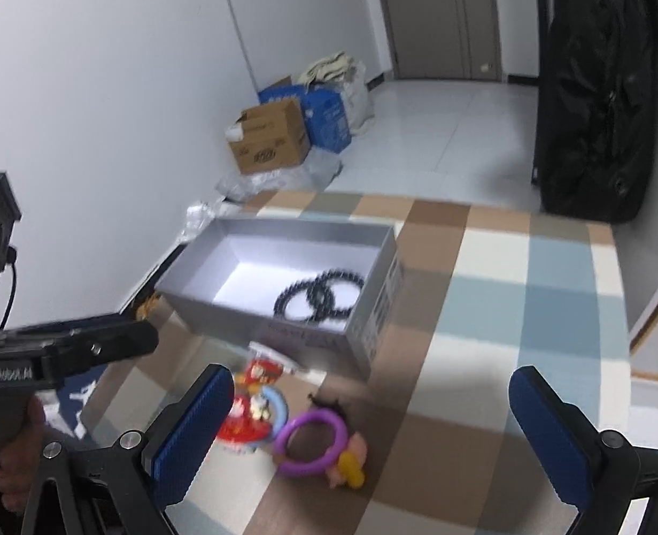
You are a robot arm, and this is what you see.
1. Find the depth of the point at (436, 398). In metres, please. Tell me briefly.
It's roughly 0.191 metres from the lens.
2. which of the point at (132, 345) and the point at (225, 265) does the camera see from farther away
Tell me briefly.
The point at (225, 265) is deeper.
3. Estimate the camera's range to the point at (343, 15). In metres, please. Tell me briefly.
I'd say 1.650 metres.
